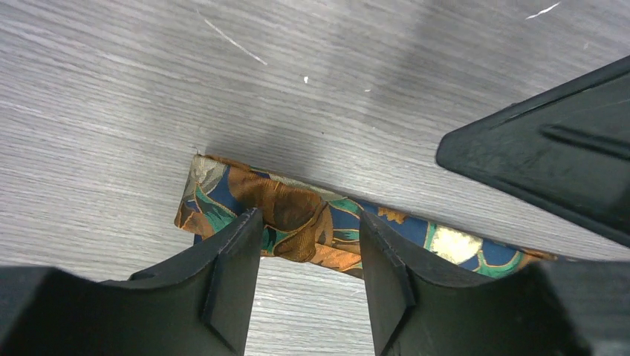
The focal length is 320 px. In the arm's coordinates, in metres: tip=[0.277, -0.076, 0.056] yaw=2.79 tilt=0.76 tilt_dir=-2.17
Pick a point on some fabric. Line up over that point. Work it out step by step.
Fabric: pixel (311, 215)
Going straight down, the gripper lands at: (309, 218)
Error right in the picture ~ 0.001 m
Error up in the picture ~ 0.001 m
Picture right, in the arm's axes = (cos(yaw), sin(yaw)) = (cos(2.79), sin(2.79)) = (-0.939, 0.344)
Picture up, in the arm's axes = (-sin(yaw), cos(yaw)) = (-0.344, -0.939)
Move = error right * picture right + error up * picture up = 0.001 * (-0.939, 0.344) + 0.001 * (-0.344, -0.939) = (-0.001, -0.001) m
Target = tip + move = (0.277, -0.076) + (-0.001, -0.001) = (0.276, -0.077) m
Length of the move = sqrt((-0.001)**2 + (-0.001)**2) = 0.001 m
Lined up before the move (within 0.02 m)? 0.001 < 0.02, so yes
